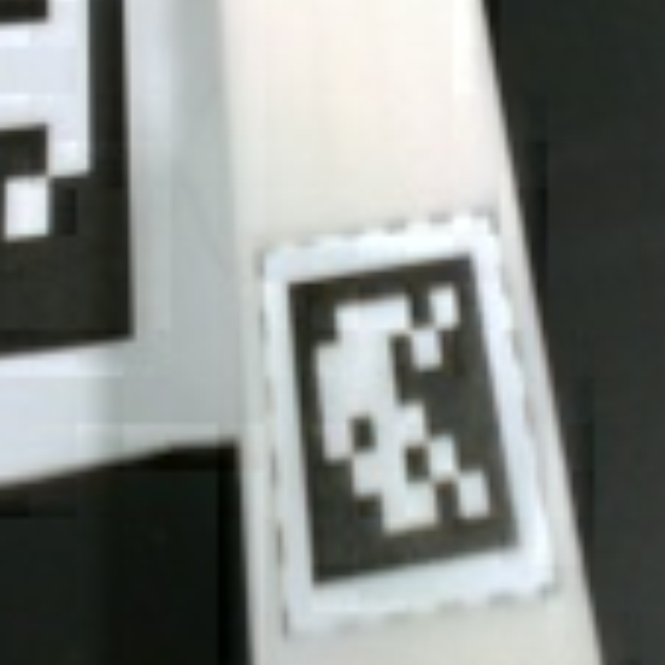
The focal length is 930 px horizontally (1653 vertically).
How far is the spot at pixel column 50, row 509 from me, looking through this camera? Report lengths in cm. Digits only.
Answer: 11.9
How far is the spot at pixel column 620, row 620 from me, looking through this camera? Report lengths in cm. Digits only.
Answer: 11.9
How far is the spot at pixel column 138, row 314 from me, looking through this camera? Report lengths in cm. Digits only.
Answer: 13.0
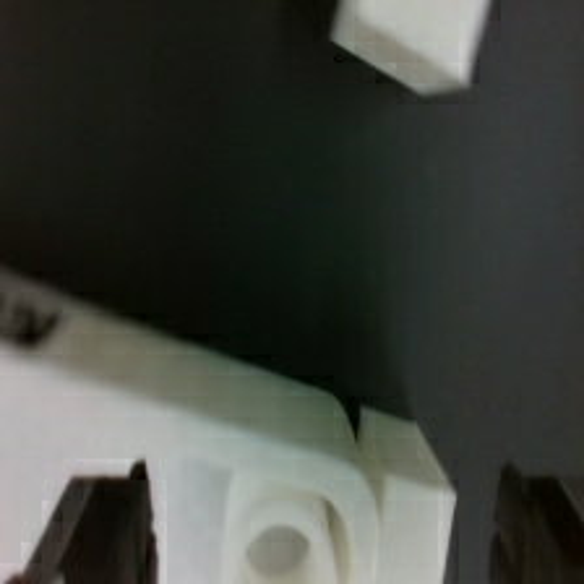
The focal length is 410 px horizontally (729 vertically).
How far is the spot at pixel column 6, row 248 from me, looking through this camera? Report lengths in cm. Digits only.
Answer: 12.5
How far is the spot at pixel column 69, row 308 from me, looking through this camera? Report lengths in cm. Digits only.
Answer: 12.6
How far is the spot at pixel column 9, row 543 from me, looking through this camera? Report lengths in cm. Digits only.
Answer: 13.3
